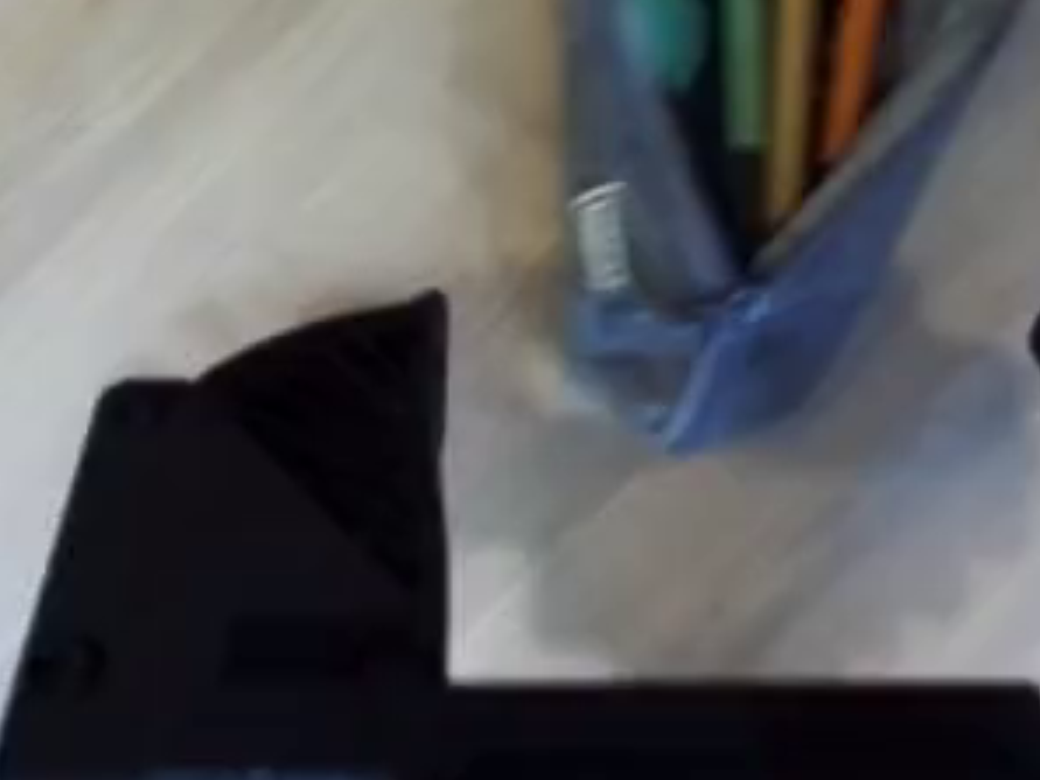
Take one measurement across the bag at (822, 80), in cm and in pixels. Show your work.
Real span ≈ 10.6 cm
Endpoints: (569, 35), (962, 106)
Span in the image = √((962 − 569)² + (106 − 35)²) = 399 px
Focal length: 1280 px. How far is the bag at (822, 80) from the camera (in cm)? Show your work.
Depth = focal length × real span ÷ span in the image = 1280 × 10.6 ÷ 399 = 34.0 cm
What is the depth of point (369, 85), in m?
0.423
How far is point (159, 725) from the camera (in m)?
0.116
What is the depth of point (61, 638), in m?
0.128
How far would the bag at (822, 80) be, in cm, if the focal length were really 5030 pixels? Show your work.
Depth = focal length × real span ÷ span in the image = 5030 × 10.6 ÷ 399 = 133.6 cm
